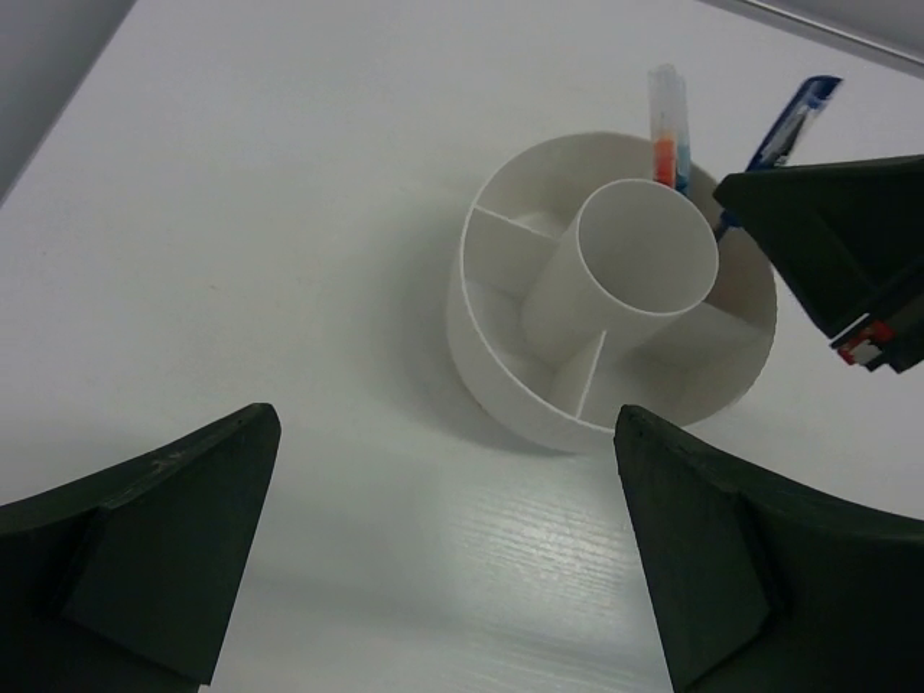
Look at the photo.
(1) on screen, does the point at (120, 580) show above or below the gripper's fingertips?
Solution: The point at (120, 580) appears below the gripper's fingertips in the camera image.
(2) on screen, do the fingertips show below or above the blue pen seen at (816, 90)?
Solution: The fingertips appear below the blue pen seen at (816, 90) in the camera image.
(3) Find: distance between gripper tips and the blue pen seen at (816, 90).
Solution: 19.0cm away.
